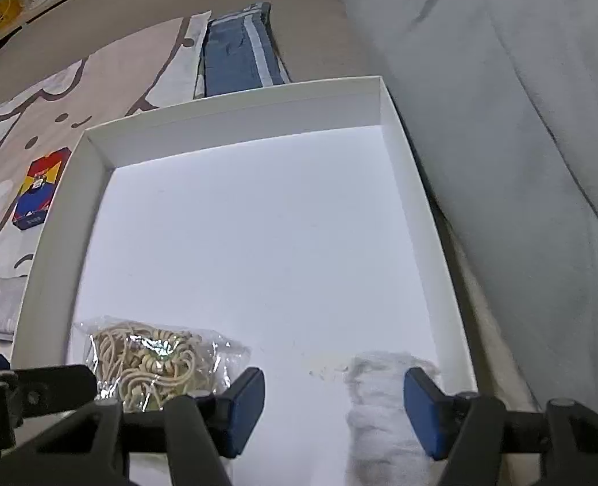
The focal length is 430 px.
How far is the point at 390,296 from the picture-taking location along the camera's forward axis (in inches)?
10.50

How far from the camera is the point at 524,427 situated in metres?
0.08

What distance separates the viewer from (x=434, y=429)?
3.72 inches

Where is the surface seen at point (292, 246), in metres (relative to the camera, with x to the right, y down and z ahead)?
(-0.005, 0.003, 0.300)

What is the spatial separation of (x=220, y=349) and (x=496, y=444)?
0.20 metres

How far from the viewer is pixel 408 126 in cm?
29.6

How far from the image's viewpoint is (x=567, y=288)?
177 millimetres

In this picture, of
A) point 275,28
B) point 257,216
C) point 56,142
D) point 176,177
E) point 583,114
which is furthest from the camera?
point 275,28

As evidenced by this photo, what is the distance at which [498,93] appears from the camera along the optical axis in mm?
232

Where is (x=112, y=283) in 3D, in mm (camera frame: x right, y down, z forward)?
(-144, 29, 306)

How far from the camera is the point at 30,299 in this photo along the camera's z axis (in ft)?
0.83

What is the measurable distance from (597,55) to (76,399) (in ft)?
0.94

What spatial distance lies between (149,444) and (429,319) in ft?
0.67

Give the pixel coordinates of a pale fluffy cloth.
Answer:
(384, 418)

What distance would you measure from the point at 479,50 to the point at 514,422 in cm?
25.4

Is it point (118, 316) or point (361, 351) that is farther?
point (118, 316)

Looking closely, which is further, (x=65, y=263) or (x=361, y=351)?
(x=65, y=263)

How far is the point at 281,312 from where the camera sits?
0.27 m
